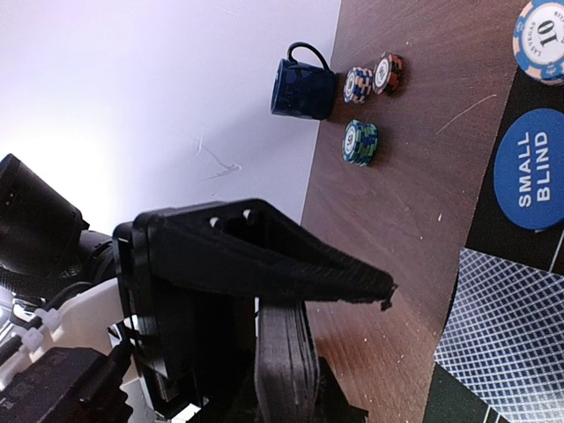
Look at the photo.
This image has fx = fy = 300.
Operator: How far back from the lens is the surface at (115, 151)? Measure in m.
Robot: ~0.539 m
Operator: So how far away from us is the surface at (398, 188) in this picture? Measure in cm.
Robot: ~21.5 cm
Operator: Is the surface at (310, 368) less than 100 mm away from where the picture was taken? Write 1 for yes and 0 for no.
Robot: 1
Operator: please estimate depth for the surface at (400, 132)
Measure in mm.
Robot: ~218 mm
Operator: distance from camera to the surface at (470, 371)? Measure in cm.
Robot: ~10.5 cm
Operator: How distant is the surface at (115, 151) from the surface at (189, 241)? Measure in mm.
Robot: ~570 mm
